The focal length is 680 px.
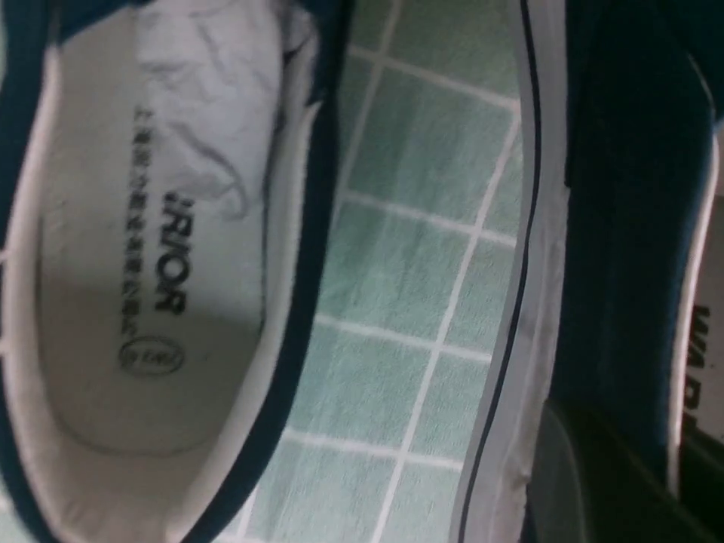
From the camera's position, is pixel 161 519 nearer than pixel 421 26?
Yes

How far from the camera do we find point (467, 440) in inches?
9.28

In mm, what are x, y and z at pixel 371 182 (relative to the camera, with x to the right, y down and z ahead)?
(3, -27, 207)

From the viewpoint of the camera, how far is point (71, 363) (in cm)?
17.1

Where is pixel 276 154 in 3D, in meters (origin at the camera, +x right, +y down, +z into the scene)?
(-0.021, -0.029, 0.167)

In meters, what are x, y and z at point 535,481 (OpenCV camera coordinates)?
(0.029, 0.035, 0.116)

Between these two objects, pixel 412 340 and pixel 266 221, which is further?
pixel 412 340

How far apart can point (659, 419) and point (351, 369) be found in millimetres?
131

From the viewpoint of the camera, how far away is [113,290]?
17.4 cm

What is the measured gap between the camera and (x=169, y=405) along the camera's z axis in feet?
0.58

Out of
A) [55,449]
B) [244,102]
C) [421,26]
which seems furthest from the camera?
[421,26]

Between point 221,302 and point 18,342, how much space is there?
59 mm

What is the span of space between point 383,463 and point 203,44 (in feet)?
0.48

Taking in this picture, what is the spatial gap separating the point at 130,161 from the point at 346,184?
65 millimetres

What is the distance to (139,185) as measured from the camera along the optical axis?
0.17m

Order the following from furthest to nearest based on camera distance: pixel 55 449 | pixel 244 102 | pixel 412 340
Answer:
pixel 412 340 > pixel 244 102 > pixel 55 449

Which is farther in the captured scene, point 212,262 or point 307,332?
point 212,262

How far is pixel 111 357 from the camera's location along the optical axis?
0.577 feet

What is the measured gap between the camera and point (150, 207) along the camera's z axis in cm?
17.2

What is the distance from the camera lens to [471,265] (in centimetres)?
22.1

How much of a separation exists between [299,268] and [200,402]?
0.06 meters

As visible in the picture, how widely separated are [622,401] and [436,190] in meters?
0.12

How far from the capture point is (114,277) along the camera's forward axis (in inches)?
6.83
